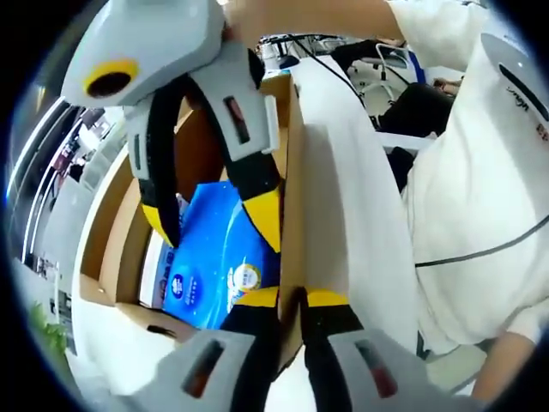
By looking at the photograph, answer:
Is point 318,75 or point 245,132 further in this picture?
point 318,75

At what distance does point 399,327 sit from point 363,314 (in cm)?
4.0

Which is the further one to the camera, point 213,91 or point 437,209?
point 437,209

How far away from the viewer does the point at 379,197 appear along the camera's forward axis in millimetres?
181

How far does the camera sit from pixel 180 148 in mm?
197

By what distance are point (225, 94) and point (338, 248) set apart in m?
0.156

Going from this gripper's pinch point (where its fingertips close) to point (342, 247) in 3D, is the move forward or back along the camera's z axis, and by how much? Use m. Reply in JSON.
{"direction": "forward", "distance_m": 0.042}

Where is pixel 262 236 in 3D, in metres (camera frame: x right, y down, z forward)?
(-0.017, 0.019, 0.120)

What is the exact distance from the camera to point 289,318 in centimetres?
9.1

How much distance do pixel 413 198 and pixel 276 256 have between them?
0.665ft

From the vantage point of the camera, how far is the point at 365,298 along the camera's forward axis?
0.450 ft

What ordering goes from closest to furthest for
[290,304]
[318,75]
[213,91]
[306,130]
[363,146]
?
[213,91], [290,304], [363,146], [306,130], [318,75]

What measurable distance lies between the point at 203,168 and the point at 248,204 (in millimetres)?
178

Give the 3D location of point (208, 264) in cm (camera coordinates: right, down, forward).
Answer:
(-6.0, 4.2, 12.2)

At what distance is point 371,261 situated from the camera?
15.2 cm

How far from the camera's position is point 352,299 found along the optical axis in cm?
14.0

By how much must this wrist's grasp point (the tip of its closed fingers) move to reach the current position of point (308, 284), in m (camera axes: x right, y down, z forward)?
(0.022, 0.020, 0.033)

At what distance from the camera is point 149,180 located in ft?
0.336

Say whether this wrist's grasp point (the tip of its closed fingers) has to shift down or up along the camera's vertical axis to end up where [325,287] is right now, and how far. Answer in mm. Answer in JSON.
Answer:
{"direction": "down", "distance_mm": 22}

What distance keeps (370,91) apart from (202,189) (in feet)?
6.940

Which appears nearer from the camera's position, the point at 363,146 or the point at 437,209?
the point at 437,209

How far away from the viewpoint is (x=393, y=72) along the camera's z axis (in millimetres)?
1644

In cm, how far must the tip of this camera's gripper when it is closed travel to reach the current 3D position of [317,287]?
4.7

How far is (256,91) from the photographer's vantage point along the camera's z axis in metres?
0.077

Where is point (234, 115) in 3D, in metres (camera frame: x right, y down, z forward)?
(-0.028, -0.049, 0.084)

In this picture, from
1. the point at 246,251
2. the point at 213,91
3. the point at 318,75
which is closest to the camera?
the point at 213,91

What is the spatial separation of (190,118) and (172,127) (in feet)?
0.451
